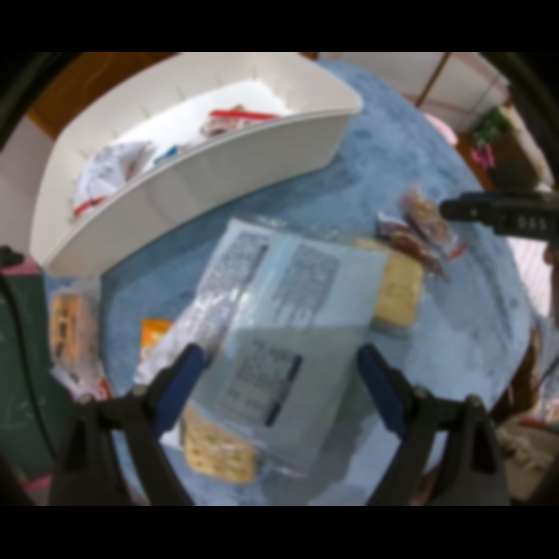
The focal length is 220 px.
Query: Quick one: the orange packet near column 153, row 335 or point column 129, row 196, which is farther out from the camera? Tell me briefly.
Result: I'd go with the orange packet near column 153, row 335.
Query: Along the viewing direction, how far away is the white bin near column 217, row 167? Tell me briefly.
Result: Roughly 126 millimetres.
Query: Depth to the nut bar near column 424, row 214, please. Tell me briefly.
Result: Its depth is about 164 millimetres.
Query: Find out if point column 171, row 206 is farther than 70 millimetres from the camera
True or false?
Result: True.
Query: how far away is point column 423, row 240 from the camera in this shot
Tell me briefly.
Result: I'd estimate 166 millimetres.
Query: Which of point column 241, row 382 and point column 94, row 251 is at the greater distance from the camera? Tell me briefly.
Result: It's point column 94, row 251.
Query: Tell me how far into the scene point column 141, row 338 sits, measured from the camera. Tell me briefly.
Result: Close to 153 millimetres.
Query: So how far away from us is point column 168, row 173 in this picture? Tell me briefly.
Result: It's about 107 millimetres away.
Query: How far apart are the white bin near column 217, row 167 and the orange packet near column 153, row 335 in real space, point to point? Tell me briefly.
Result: approx 139 millimetres
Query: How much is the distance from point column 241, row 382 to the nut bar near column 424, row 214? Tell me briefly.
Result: 210 millimetres or so.
